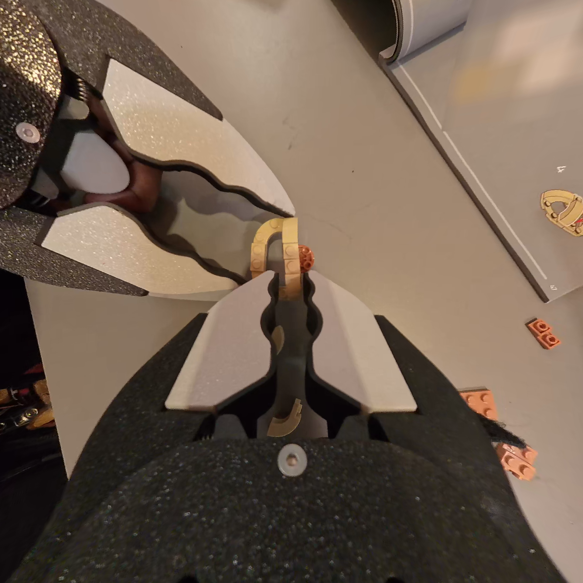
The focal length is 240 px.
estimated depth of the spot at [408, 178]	16.3 cm
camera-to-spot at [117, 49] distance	8.7 cm
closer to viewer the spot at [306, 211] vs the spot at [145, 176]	The spot at [145, 176]
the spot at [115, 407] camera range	6.2 cm
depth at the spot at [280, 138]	17.7 cm
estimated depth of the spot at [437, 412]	6.3 cm
